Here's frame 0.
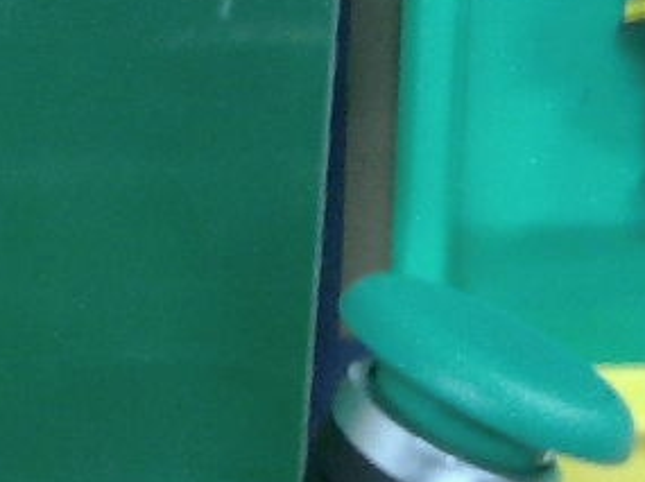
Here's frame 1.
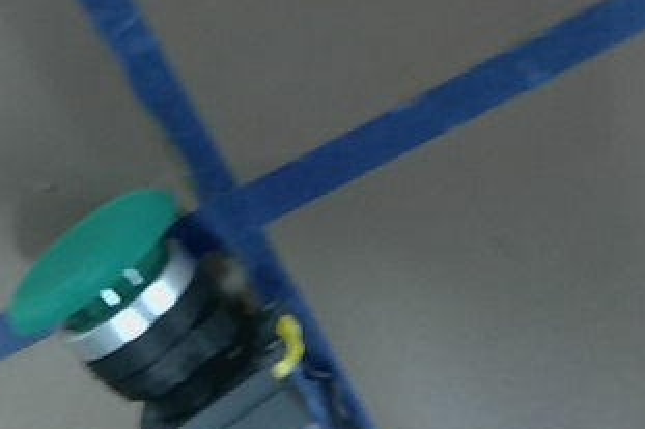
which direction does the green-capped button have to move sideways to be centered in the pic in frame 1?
right

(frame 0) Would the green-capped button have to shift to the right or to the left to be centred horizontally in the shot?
left

